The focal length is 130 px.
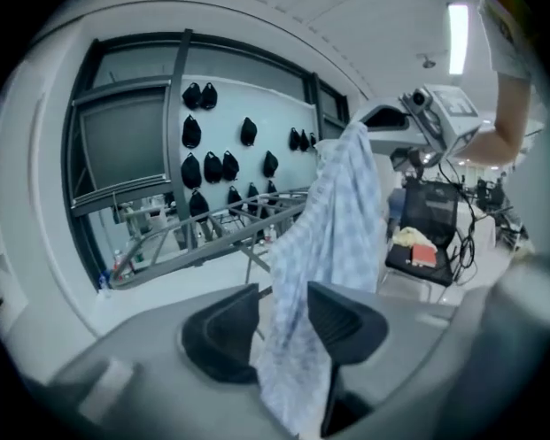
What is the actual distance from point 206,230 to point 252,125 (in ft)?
3.357

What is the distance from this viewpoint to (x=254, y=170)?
48.52 inches

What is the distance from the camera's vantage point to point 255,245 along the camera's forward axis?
1.282 metres

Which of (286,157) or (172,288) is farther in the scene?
(286,157)

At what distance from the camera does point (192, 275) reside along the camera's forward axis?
35.40 inches

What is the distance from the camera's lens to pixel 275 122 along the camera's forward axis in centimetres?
123.8

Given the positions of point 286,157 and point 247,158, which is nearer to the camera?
point 247,158

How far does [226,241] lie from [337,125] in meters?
2.433

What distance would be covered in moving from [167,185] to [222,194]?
17.33 inches

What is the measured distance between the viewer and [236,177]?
44.78 inches

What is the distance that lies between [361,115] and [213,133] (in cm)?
119.2

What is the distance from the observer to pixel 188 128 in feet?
2.564

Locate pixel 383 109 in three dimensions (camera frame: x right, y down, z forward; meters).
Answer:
(0.138, -0.142, 0.111)

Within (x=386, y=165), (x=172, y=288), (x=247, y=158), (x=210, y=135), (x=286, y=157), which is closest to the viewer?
(x=172, y=288)

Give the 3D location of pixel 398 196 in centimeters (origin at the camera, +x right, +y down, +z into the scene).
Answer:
(191.4, -34.7, 160.3)

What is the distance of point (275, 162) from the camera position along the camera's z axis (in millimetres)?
1218

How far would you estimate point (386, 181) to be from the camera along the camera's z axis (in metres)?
1.756

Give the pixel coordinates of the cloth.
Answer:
(330, 232)
